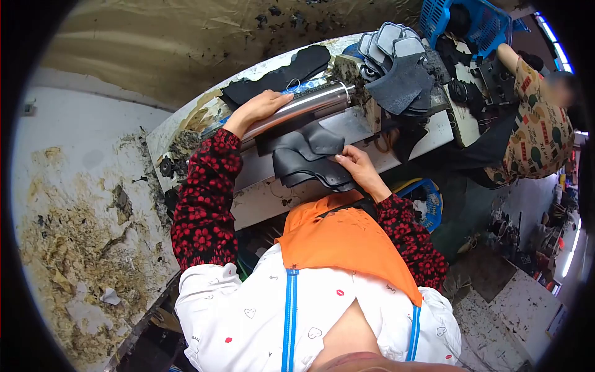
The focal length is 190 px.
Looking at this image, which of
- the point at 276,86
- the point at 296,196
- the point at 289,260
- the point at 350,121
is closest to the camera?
the point at 289,260

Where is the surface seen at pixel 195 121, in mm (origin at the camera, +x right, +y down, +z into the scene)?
(-379, -232, 562)

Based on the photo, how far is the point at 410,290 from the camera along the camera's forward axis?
0.20m

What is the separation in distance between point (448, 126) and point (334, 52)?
53.5 cm

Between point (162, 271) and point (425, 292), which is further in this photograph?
point (162, 271)

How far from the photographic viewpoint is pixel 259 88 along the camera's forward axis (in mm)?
516

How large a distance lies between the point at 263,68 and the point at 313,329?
2.243 ft

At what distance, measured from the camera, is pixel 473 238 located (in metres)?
1.39

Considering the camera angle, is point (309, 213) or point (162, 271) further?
point (162, 271)

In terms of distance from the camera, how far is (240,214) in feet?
2.11

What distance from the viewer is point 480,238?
1.43m

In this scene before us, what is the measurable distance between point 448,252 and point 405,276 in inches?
73.10

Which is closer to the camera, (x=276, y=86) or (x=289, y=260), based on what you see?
(x=289, y=260)

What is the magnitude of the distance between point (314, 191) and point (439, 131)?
1.813 feet

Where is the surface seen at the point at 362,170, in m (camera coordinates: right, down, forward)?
(0.129, -0.036, 0.401)

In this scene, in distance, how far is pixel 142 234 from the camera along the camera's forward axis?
50.0 cm

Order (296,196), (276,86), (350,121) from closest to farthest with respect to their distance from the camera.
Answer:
(350,121), (276,86), (296,196)

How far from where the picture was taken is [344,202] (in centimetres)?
49.7

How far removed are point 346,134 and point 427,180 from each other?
92.6 cm

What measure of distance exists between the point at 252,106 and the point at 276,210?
380 millimetres

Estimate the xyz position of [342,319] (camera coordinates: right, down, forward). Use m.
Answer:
(0.046, 0.153, 0.178)

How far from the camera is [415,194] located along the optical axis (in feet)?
3.81

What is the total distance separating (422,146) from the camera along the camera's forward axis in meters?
0.60
